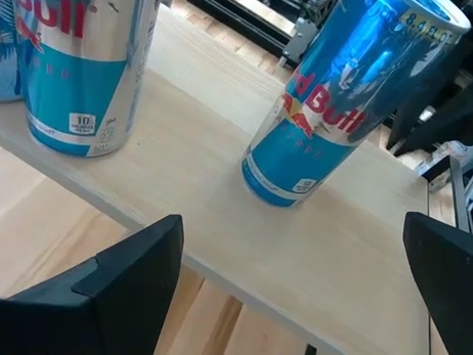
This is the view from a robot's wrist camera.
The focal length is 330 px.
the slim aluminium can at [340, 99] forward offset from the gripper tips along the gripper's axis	0.058 m
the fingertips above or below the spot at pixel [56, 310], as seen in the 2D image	above
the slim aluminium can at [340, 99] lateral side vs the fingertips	right
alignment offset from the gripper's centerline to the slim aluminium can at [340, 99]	right 0.026 m, up 0.035 m
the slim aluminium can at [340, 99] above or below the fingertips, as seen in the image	above
